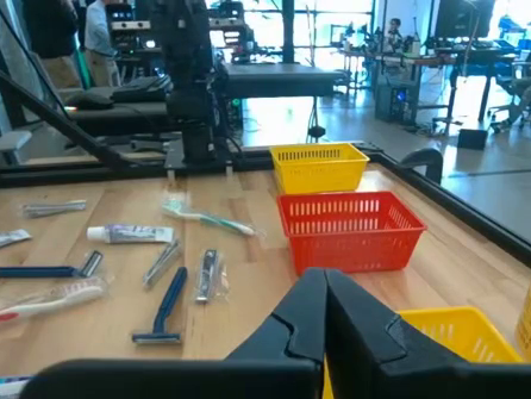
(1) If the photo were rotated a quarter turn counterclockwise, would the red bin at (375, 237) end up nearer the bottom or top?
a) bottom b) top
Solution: b
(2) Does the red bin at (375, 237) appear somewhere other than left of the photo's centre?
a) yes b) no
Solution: a
